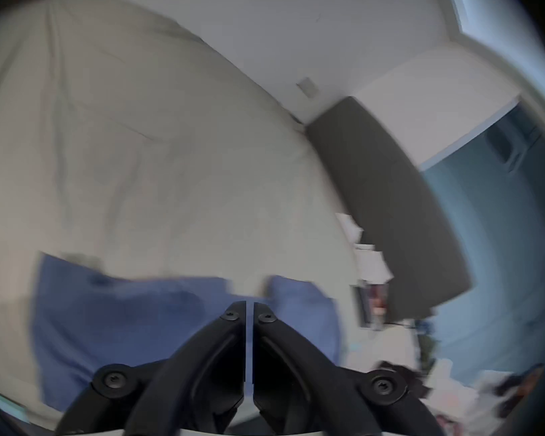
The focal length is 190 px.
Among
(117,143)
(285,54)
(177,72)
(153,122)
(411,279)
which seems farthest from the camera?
(285,54)

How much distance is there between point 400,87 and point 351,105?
0.45m

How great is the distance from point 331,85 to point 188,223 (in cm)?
152.3

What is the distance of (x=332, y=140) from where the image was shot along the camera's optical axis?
125.7 centimetres

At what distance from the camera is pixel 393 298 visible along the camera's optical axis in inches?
29.60

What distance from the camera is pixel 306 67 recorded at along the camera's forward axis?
1.06 m

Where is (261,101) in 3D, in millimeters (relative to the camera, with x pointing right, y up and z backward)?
(-49, 660, -946)

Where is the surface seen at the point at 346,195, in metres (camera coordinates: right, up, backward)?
(0.445, 0.135, -1.086)

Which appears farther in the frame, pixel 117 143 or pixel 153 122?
pixel 153 122

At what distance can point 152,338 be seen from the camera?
0.13 metres

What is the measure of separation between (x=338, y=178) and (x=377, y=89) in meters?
0.89

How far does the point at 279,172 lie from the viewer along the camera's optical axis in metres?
0.59

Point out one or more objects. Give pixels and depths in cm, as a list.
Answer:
- blue short-sleeved shirt (149,323): 13.9 cm

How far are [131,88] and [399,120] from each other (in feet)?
4.70

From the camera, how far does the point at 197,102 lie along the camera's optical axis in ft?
1.34

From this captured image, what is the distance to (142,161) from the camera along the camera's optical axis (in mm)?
220

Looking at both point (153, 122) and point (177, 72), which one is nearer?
point (153, 122)

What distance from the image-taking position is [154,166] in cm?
23.3
